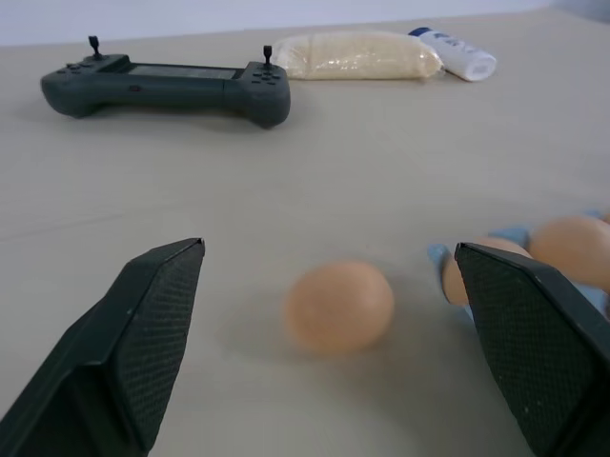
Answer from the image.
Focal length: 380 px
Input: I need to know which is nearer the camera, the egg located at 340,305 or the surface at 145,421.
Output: surface at 145,421
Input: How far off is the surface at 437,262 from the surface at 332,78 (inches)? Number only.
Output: 13.3
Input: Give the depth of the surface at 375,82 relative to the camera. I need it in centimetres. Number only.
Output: 44.6
